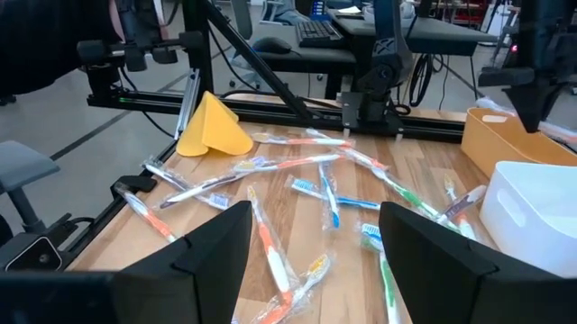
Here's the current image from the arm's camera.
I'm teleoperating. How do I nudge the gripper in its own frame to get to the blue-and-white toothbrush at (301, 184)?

right: 0.01 meters, down: 0.13 meters, forward: 0.31 meters

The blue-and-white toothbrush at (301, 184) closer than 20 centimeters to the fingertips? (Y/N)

N

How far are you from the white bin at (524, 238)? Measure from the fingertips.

0.33 meters

